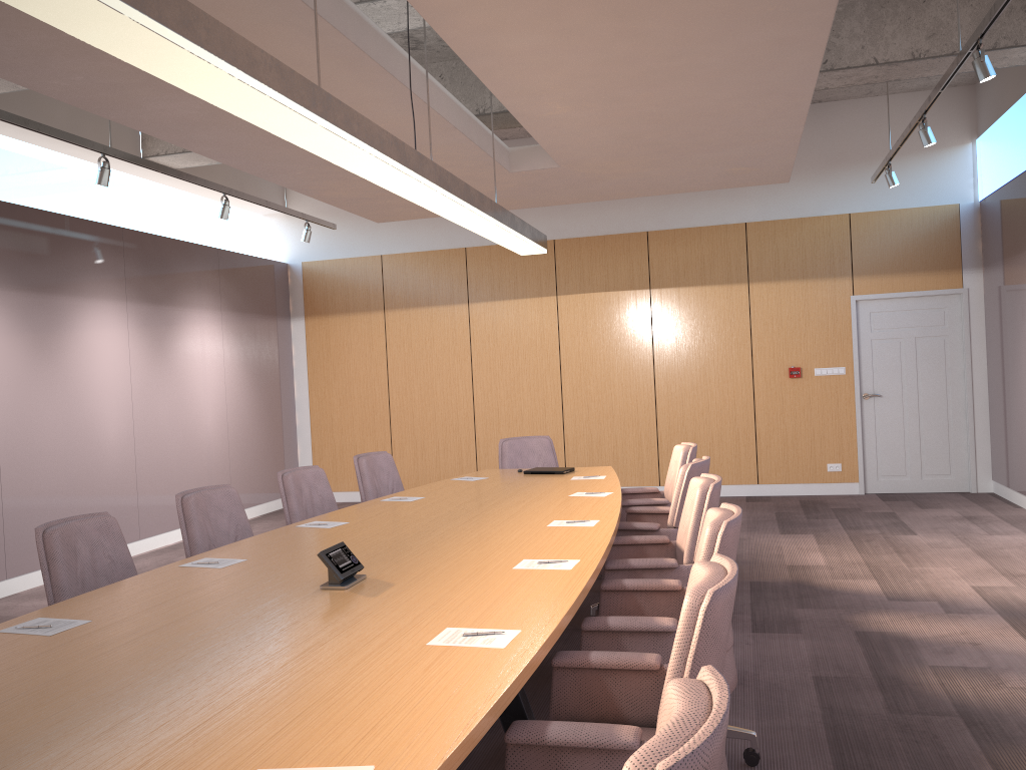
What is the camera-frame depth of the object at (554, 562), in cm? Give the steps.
Edges: (537, 562), (568, 561)
Physical span across the line of sight ≈ 12.1 cm
Apparent span = √((568 - 537)² + (562 - 561)²) = 31 px
Focal length ≈ 890 px
Depth = focal length · physical span / apparent span = 890 · 12.1 / 31 = 347.4 cm
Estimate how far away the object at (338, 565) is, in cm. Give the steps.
Edges: (317, 554), (364, 578)
Physical span across the line of sight ≈ 19.6 cm
Apparent span = √((364 - 317)² + (578 - 554)²) = 53 px
Depth = focal length · physical span / apparent span = 890 · 19.6 / 53 = 329.1 cm
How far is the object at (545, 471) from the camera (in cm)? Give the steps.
Edges: (521, 470), (575, 470)
Physical span across the line of sight ≈ 39.7 cm
Apparent span = 575 - 521 = 54 px
Depth = focal length · physical span / apparent span = 890 · 39.7 / 54 = 654.3 cm
